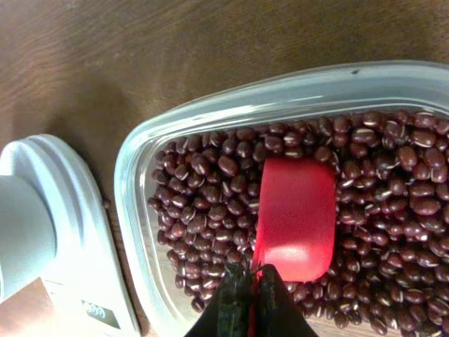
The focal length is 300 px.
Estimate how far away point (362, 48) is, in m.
0.143
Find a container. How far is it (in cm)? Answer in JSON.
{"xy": [400, 84], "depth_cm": 7.3}
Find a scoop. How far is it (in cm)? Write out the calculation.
Location: (296, 214)
Edges: (289, 280), (304, 159)
Apparent size = sqrt((304 - 289)**2 + (280 - 159)**2) = 122 px
True size ~ 4.7 cm
Distance from the camera = focal length * true size / apparent size = 300 * 4.7 / 122 = 11.6 cm
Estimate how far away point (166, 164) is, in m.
0.137
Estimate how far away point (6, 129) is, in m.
0.388
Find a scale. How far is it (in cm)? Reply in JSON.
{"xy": [82, 277], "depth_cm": 30.3}
